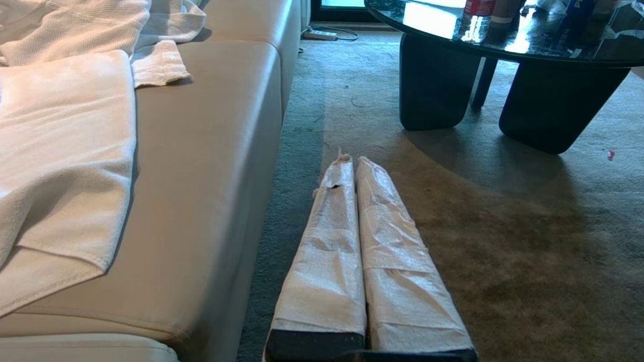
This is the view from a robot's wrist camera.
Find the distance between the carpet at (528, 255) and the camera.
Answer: Around 940 mm.
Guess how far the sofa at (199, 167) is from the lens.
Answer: About 494 mm from the camera.
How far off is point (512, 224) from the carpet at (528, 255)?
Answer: About 109 mm, straight-line.
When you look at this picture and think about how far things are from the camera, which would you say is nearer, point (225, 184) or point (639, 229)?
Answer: I'd say point (225, 184).
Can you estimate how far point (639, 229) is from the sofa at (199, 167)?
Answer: My estimate is 1144 mm.
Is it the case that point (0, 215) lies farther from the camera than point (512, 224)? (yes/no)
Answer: no
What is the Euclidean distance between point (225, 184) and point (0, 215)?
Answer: It's about 233 mm.
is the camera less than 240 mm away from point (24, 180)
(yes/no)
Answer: no
